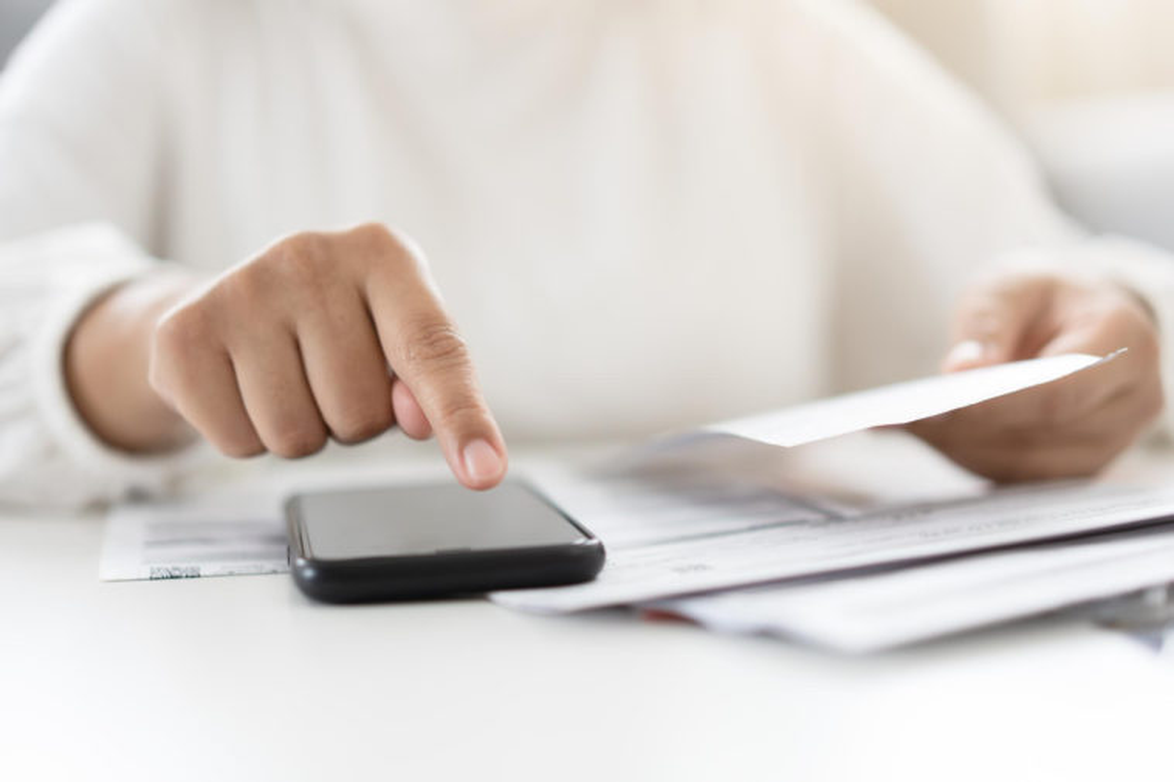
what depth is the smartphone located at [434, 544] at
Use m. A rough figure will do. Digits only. 0.37
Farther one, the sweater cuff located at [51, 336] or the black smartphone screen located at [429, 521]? sweater cuff
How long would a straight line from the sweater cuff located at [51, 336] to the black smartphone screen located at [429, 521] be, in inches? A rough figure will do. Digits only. 6
